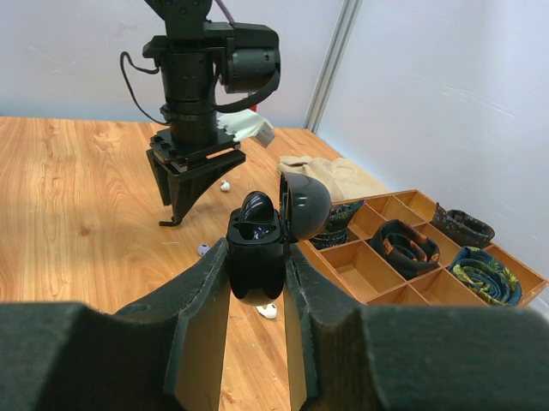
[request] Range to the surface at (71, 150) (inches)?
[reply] Roughly 21.9 in from the viewpoint.
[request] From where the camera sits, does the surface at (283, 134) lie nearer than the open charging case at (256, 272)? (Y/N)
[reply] N
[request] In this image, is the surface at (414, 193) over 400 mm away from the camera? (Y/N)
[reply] Y
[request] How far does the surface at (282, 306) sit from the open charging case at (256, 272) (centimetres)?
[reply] Estimated: 30.2 cm.
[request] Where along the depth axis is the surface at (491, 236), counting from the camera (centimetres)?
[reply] Roughly 52.0 cm.
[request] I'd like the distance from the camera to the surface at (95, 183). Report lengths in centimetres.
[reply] About 49.9 cm from the camera.
